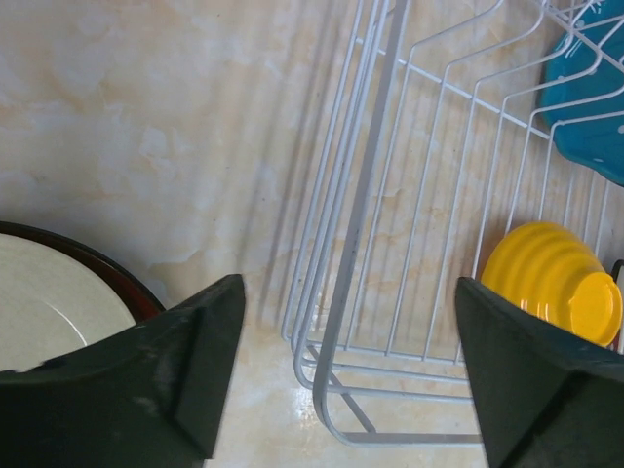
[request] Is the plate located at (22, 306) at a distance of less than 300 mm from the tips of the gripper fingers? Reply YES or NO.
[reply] YES
